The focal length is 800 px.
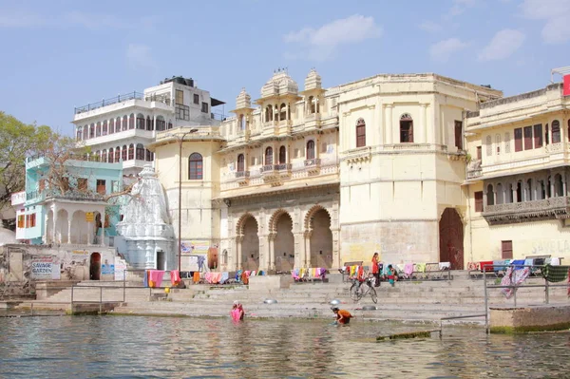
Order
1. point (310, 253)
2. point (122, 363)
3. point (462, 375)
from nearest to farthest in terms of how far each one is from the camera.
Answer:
1. point (462, 375)
2. point (122, 363)
3. point (310, 253)

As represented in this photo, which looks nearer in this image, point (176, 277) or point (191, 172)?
point (176, 277)

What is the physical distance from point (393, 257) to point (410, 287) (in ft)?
33.8

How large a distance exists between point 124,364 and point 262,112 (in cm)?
3523

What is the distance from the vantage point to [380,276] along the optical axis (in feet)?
106

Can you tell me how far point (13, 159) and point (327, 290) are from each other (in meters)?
35.8

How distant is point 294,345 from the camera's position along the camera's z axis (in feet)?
61.5

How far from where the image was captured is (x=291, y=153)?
160ft

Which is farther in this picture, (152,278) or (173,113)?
(173,113)

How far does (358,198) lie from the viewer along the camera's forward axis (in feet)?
136

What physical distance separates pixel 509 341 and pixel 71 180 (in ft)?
132

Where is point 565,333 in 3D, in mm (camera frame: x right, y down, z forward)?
(6678, 3435, 18953)

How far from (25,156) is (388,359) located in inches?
1934

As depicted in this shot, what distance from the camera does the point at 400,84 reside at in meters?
41.0

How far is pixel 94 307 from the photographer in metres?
32.7

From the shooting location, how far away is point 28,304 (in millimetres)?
37469

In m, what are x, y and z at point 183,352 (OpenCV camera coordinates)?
(-2.24, 3.62, 17.66)

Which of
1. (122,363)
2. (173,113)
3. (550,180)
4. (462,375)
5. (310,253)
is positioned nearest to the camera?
(462,375)

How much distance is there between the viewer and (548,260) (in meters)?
34.3

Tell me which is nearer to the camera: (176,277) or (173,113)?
(176,277)

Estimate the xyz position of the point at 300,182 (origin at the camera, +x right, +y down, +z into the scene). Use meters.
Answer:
(0.93, -0.39, 47.22)

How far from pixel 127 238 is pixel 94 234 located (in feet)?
6.93

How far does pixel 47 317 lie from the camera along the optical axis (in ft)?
102
